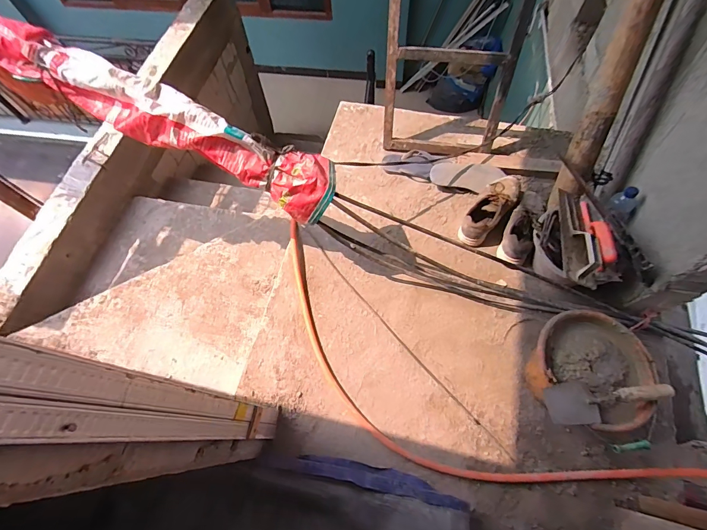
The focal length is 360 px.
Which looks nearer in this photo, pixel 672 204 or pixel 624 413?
pixel 624 413

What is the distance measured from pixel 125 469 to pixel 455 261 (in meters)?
1.021

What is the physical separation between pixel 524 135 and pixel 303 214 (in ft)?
3.429

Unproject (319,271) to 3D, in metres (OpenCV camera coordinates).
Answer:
(-0.114, 0.021, 1.229)

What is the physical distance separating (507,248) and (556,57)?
4.635ft

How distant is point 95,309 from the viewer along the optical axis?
139.6 centimetres

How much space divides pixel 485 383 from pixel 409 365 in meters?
0.222

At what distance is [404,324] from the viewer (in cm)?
114.1

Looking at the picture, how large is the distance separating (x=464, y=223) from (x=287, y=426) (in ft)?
2.703

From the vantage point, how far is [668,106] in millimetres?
1046

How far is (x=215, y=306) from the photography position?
137.7 cm

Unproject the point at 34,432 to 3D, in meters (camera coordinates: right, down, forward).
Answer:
(-0.268, 0.141, 0.304)

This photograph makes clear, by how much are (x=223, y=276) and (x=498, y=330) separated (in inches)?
40.22

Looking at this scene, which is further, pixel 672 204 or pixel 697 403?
pixel 697 403

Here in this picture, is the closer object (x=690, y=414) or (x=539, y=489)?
(x=539, y=489)

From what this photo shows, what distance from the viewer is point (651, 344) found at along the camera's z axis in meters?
1.034

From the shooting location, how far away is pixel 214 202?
204.0cm

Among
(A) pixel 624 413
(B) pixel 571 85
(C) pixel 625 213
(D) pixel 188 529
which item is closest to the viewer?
(A) pixel 624 413

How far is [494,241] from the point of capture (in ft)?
3.976

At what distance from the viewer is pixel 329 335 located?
3.720ft

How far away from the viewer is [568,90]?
5.502ft

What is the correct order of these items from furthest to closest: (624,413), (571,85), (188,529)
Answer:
1. (571,85)
2. (188,529)
3. (624,413)

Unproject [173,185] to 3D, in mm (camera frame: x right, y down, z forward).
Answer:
(-1096, -484, 2204)
